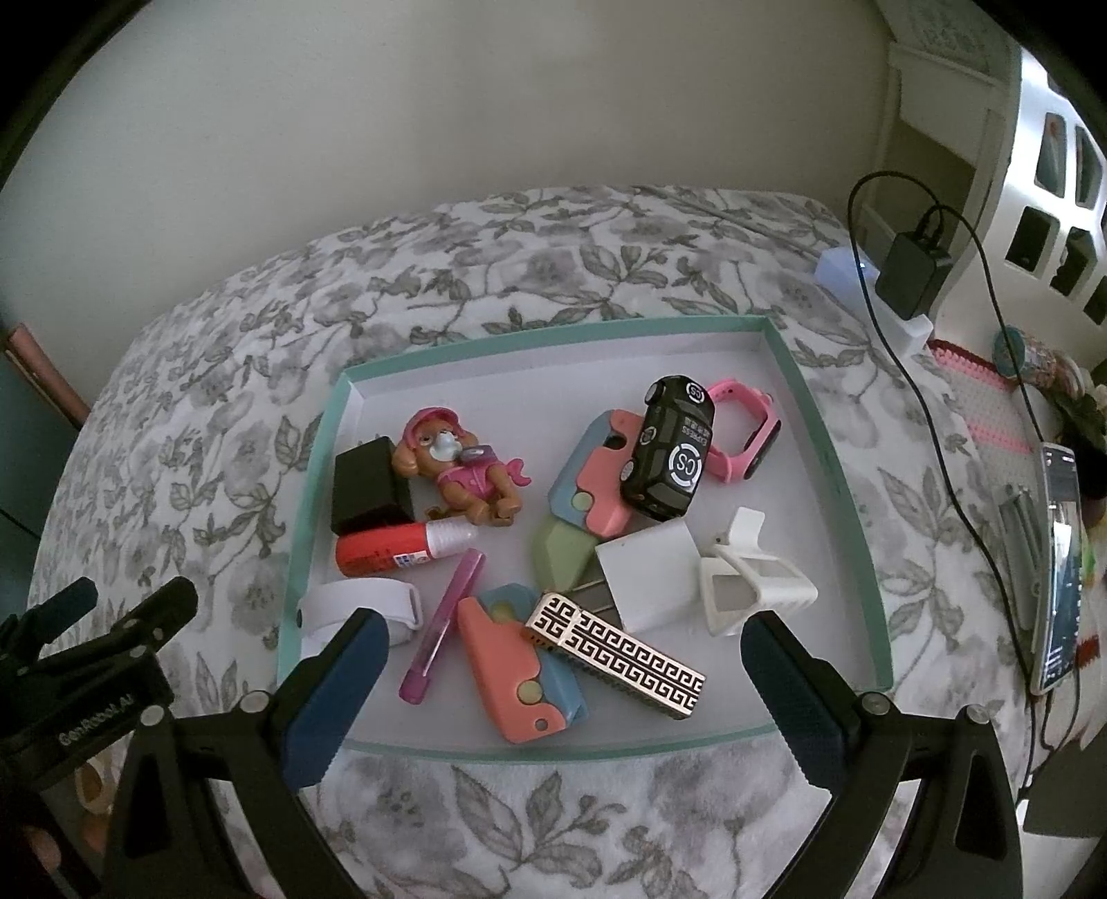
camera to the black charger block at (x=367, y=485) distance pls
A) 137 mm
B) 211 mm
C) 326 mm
B
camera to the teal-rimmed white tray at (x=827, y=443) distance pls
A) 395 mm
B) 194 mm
B
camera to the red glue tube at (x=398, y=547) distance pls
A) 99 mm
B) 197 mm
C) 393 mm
B
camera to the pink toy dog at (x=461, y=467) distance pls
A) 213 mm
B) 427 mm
A
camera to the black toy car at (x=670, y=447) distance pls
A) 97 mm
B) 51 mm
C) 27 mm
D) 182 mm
D
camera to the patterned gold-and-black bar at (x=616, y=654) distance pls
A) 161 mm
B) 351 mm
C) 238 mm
A
